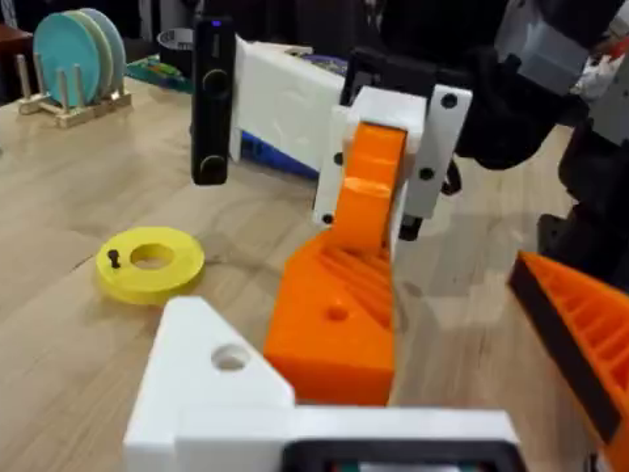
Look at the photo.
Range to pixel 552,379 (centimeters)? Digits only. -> 37.9
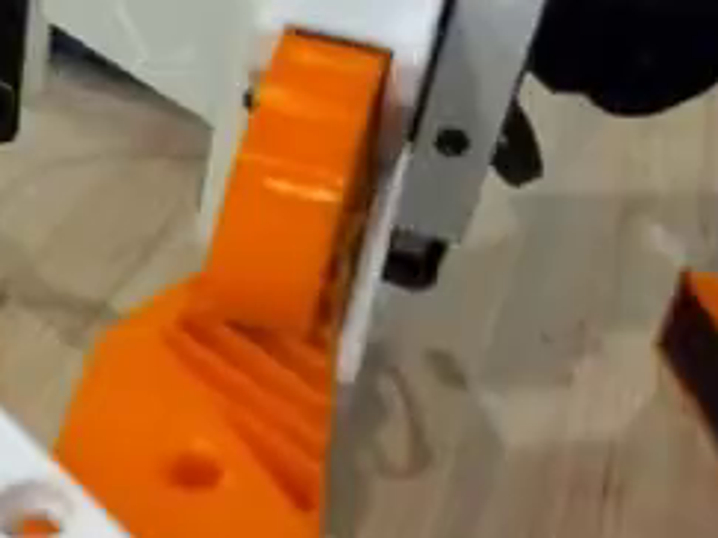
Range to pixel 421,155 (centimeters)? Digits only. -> 26.6
